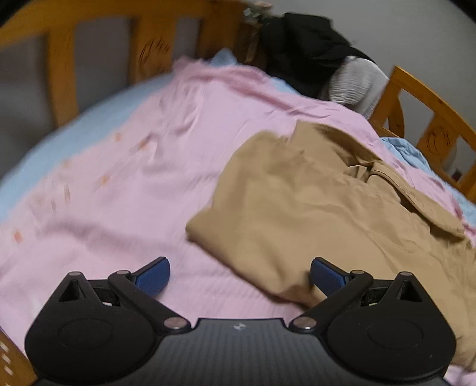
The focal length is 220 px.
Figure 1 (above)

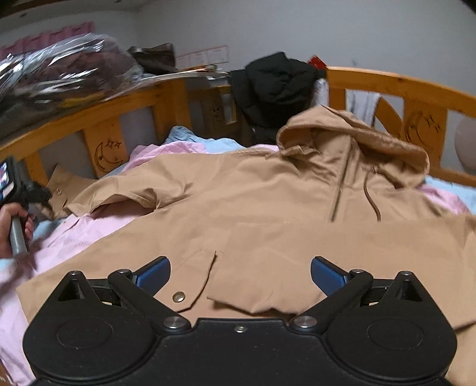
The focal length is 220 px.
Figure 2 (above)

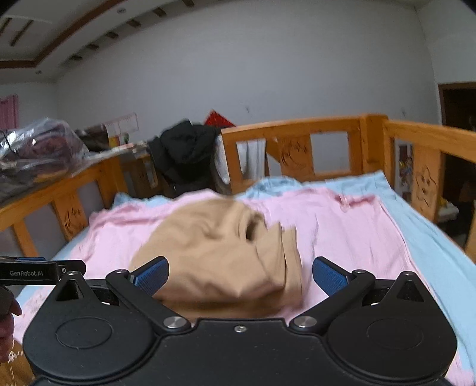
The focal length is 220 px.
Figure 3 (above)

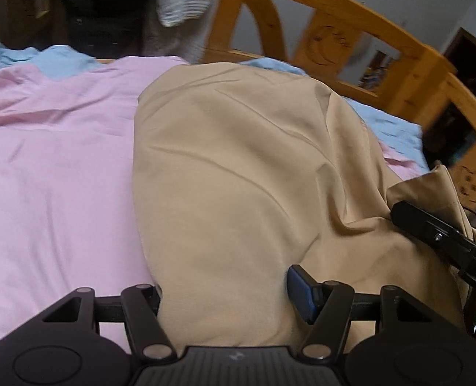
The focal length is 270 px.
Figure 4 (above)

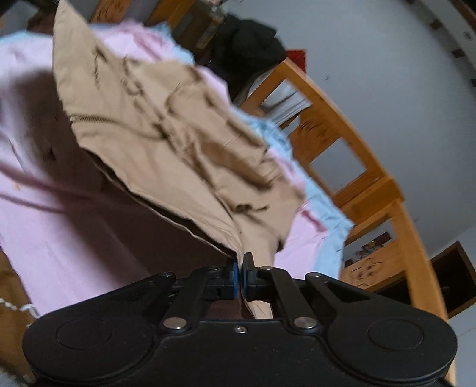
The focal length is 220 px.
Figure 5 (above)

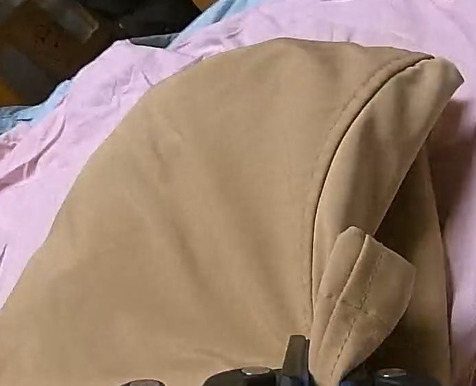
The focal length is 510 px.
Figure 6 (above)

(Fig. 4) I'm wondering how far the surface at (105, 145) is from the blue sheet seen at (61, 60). distance from the blue sheet seen at (61, 60) to the surface at (105, 145) is roughly 221 millimeters
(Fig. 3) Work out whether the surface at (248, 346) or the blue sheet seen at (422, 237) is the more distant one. Seen from the camera, of the surface at (248, 346) and the blue sheet seen at (422, 237) the further one is the blue sheet seen at (422, 237).
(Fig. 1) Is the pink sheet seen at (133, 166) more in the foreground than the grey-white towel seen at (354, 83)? Yes.
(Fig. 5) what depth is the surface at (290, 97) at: The camera is separated from the surface at (290, 97) by 987 millimeters.
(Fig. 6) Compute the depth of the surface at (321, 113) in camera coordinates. Seen from the camera, the surface at (321, 113) lies at a depth of 181 millimeters.
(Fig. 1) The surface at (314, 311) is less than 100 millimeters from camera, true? Yes.
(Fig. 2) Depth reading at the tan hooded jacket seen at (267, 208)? The tan hooded jacket seen at (267, 208) lies at roughly 353 millimeters from the camera.
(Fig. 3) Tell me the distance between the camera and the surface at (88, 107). The distance from the camera to the surface at (88, 107) comes out to 2278 millimeters.
